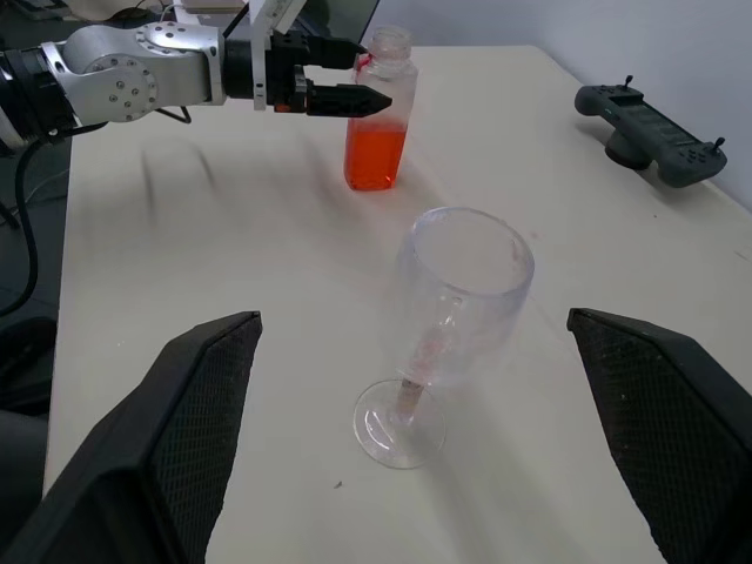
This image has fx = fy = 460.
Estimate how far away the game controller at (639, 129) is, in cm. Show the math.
True span: about 20.5 cm
Opposite edges: (579, 89), (709, 176)
Span in pixels = sqrt((709 - 579)^2 + (176 - 89)^2) = 156 px
Distance from the camera = focal length * true span / span in pixels = 460 * 20.5 / 156 = 60.4 cm
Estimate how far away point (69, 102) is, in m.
0.336
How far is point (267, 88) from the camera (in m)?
0.374
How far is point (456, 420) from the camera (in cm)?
33.6
